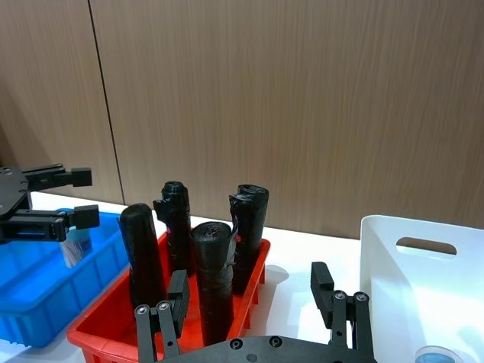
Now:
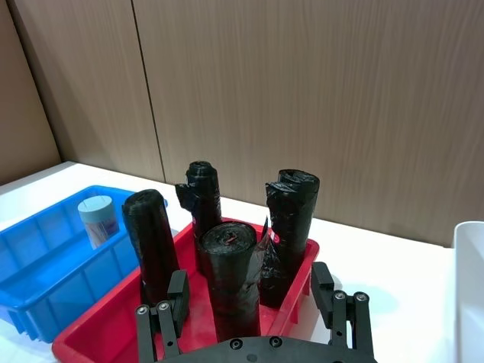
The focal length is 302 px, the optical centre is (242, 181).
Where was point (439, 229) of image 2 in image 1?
[356, 227]
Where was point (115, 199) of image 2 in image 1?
hidden
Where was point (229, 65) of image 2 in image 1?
[187, 101]
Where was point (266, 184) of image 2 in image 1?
[230, 196]
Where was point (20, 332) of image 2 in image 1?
[11, 342]
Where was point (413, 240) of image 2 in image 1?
[338, 238]
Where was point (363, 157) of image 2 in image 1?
[297, 174]
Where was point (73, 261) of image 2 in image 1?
[47, 279]
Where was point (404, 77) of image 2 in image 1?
[323, 115]
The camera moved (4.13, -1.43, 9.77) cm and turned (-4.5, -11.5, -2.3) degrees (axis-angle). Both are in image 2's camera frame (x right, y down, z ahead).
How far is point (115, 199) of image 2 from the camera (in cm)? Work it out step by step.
Same point in image 1: hidden, so can't triangulate
Estimated depth ≈ 53.3 cm
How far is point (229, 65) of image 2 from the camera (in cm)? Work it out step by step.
Same point in image 1: (187, 101)
Lens distortion: small
Without the rotation = (187, 101) rotated by (4.5, 11.5, 2.3) degrees = (251, 75)
Parallax in x = 251 − 229 = 22 px
Pixels from centre = 251 − 242 = 9 px
Depth = (focal length × move right − pixels from centre × move ahead) / parallax = (302 × 4.13 − 9 × 9.77) / 22 = (1247.26 − 87.93) / 22 = 1159.33 / 22 = 52.7 cm
